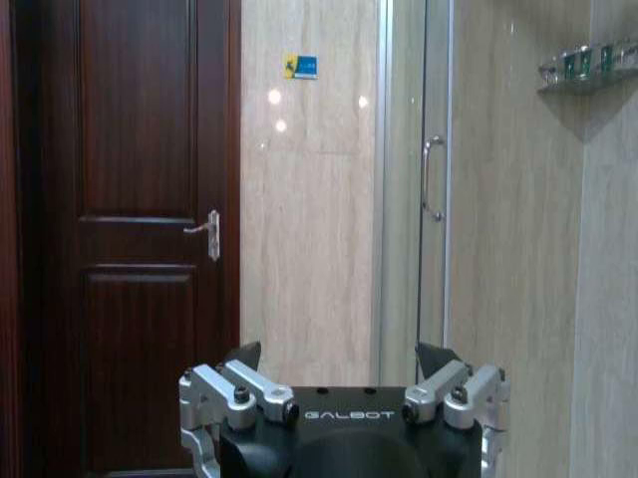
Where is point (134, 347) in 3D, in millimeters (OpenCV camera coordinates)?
(-757, 312, 1286)

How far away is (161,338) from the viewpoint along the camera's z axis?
1.296 meters

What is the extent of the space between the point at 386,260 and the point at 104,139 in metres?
1.157

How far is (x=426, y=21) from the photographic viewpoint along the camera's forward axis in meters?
0.876

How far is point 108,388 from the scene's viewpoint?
1.281 metres

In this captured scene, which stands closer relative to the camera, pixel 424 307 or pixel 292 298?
pixel 424 307

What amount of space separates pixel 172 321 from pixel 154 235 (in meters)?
0.269

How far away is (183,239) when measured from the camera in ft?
4.244

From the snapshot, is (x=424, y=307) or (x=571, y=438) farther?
(x=571, y=438)

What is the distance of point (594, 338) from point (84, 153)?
6.756 feet

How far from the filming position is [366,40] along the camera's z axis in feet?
4.134

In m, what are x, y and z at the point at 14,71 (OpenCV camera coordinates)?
(-1.072, -0.448, 1.120)

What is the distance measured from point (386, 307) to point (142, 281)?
972 millimetres

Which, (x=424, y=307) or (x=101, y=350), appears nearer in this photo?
(x=424, y=307)

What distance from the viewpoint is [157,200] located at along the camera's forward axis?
1280 millimetres

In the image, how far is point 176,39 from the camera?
1274mm

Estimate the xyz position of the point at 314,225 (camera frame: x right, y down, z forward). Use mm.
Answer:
(-32, -52, 1252)

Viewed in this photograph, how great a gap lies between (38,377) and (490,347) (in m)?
1.780

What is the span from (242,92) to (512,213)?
1148 mm

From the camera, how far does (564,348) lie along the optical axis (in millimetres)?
1356

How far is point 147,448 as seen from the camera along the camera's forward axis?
1.306 metres
